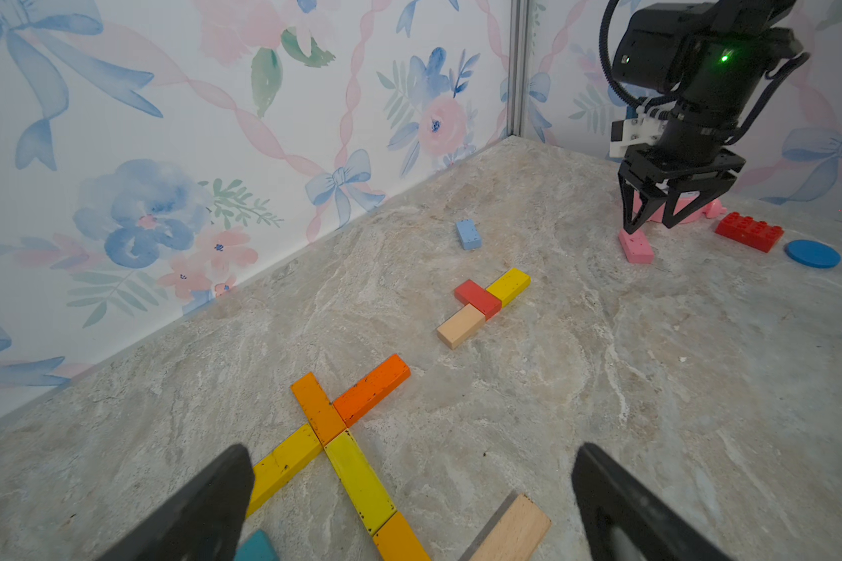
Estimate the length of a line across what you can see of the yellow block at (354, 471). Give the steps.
True span ≈ 8.6 cm
Opposite edges: (335, 438), (384, 523)
Apparent span = sqrt((384 - 335)^2 + (523 - 438)^2) = 98 px
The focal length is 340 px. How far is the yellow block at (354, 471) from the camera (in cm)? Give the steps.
Depth = focal length * true span / apparent span = 340 * 8.6 / 98 = 29.8 cm
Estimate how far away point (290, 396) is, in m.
0.400
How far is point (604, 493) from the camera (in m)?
0.079
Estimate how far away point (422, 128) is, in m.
0.719
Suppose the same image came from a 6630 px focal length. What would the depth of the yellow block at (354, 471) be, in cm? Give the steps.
Depth = focal length * true span / apparent span = 6630 * 8.6 / 98 = 581.8 cm
